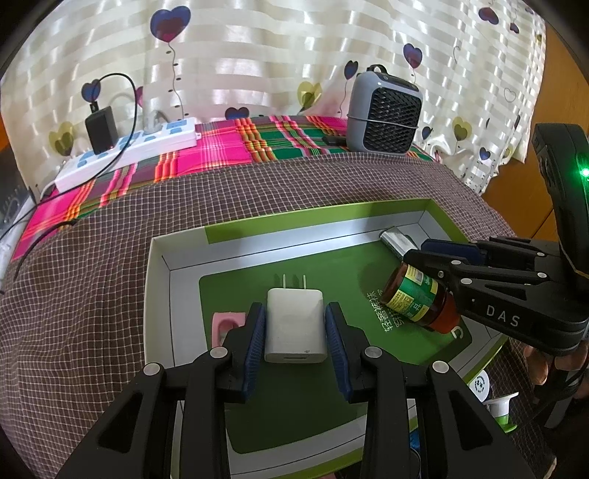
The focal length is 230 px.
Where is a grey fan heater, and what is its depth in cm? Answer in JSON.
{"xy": [383, 114], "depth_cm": 24.8}
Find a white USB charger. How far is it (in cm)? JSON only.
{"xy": [296, 324], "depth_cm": 11.3}
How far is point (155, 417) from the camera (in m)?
0.04
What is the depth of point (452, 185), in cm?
30.4
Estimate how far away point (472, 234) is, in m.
0.22
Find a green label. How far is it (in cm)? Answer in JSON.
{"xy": [416, 298], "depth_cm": 12.2}
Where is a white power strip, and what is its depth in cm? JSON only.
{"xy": [125, 154], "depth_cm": 23.5}
